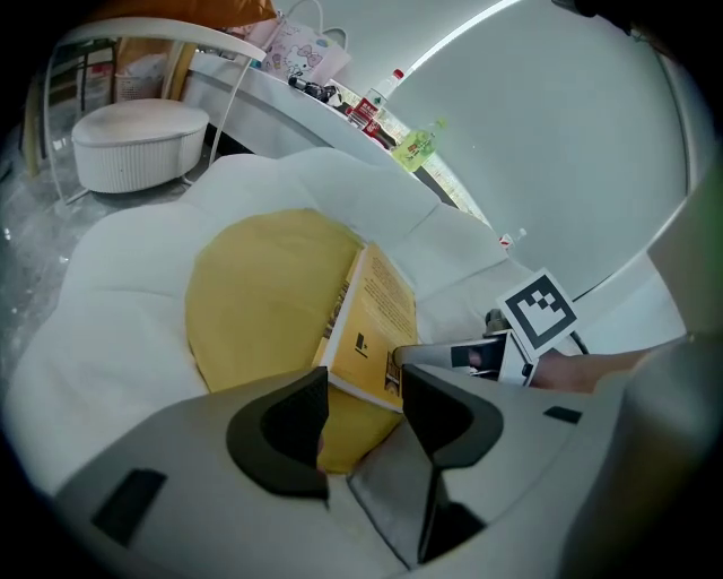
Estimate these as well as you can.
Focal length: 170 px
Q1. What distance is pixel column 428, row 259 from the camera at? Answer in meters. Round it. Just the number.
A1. 0.39

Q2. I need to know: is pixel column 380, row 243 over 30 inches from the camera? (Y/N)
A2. N

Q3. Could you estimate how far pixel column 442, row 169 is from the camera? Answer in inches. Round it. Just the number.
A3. 23

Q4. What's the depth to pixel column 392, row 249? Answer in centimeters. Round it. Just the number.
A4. 39

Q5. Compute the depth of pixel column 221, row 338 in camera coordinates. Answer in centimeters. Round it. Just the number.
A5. 12

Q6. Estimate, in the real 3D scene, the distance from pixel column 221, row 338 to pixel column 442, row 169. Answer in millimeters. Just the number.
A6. 829

